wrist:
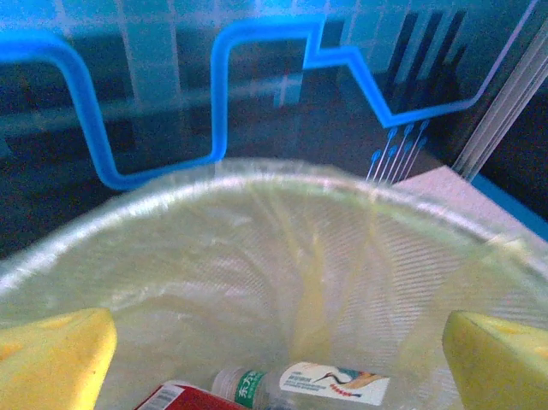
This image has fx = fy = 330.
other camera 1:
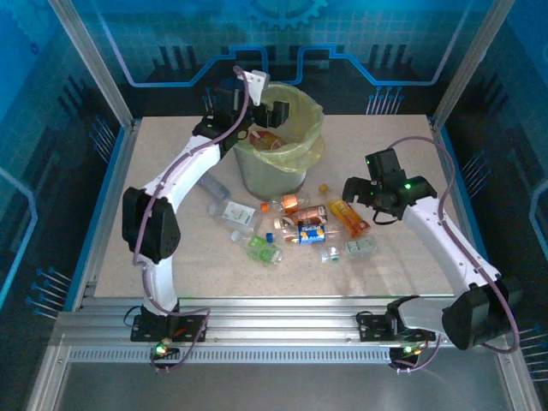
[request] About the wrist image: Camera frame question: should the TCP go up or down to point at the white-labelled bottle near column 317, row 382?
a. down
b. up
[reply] a.
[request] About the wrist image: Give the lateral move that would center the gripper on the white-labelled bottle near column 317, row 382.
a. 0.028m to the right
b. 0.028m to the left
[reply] a.
